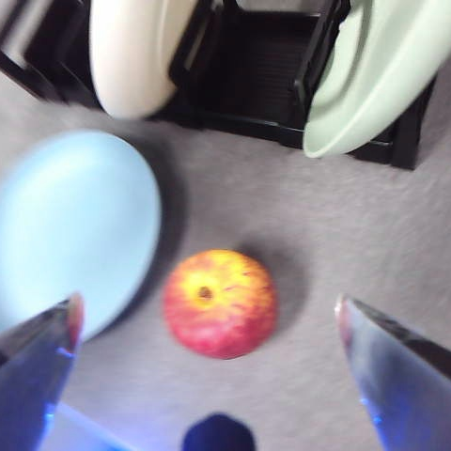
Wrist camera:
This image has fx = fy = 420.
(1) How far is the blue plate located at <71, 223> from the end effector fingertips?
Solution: approximately 11.6 in
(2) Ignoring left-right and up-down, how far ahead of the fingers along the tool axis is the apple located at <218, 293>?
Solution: approximately 4.3 in
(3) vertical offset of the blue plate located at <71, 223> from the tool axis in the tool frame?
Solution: down 2.8 in
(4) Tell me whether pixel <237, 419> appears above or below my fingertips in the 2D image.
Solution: below
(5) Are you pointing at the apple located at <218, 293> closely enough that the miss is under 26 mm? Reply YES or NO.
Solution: NO
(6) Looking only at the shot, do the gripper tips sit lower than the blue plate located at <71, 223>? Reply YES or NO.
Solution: YES
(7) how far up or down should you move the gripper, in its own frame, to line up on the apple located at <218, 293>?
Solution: down 2.3 in
